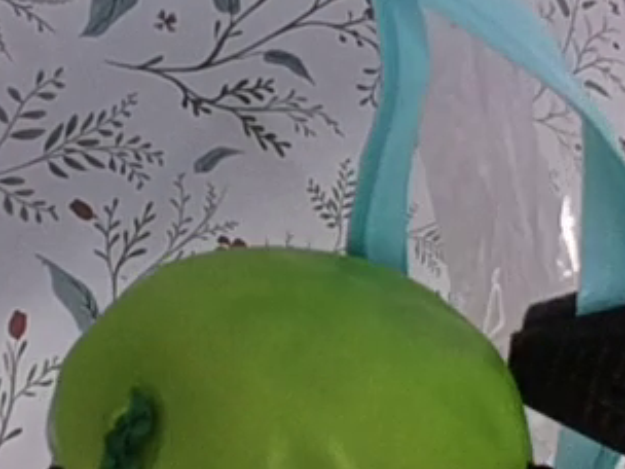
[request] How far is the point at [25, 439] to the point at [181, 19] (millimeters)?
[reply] Approx. 184 mm.
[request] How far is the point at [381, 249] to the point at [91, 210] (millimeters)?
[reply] Approx. 168 mm.
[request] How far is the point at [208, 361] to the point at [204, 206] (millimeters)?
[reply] Approx. 203 mm.
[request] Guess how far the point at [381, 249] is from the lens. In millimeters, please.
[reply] Approx. 113 mm.
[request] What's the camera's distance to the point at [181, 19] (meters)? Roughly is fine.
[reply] Approx. 0.29 m.
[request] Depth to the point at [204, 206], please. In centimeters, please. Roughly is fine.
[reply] Approx. 28 cm.
